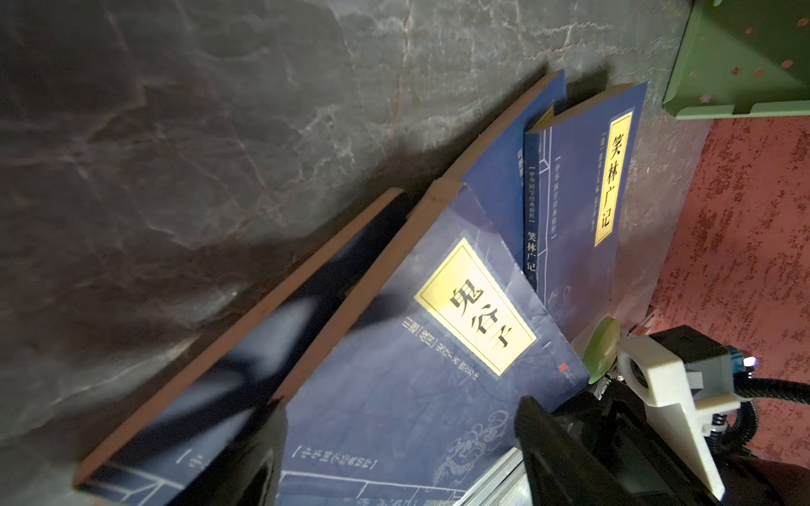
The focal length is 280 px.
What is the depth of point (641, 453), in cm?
19.3
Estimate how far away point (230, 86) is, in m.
0.08
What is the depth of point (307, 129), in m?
0.10
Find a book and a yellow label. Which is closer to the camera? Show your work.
Book: pixel (158, 450), depth ~ 8.6 cm
Yellow label: pixel (462, 296), depth ~ 12.5 cm
Depths: 8.6 < 12.5
Answer: book
